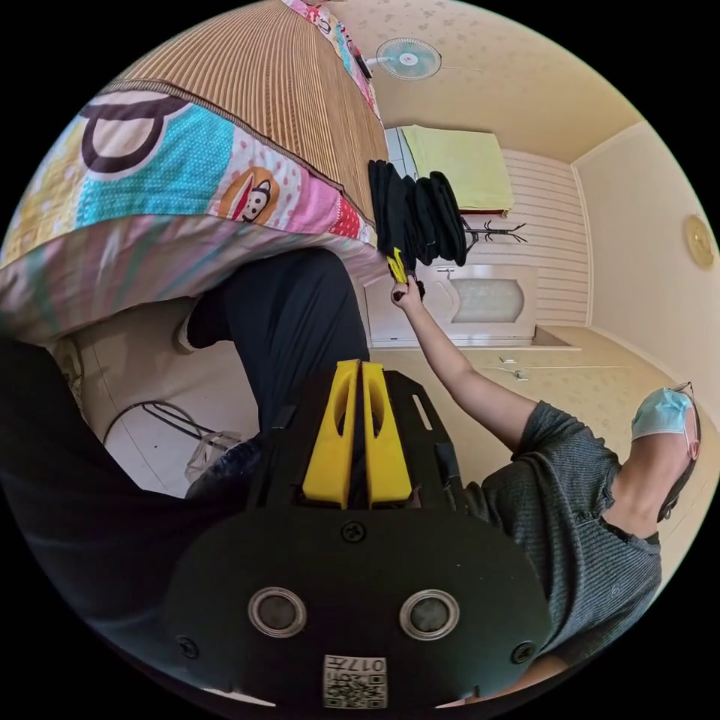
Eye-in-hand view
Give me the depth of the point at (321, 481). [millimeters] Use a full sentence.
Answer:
From the lens, the point at (321, 481) is about 64 mm away.
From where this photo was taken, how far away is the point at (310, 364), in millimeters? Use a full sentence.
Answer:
The z-distance from the camera to the point at (310, 364) is 315 mm.
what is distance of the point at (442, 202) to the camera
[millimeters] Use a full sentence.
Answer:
The point at (442, 202) sits 620 mm from the camera.
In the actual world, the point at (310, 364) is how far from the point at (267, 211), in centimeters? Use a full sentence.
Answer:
The point at (267, 211) lies at a distance from the point at (310, 364) of about 21.3 cm.
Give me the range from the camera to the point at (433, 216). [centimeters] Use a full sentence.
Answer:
The distance from the camera to the point at (433, 216) is 68.3 cm.
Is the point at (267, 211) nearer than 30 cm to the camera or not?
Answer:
yes
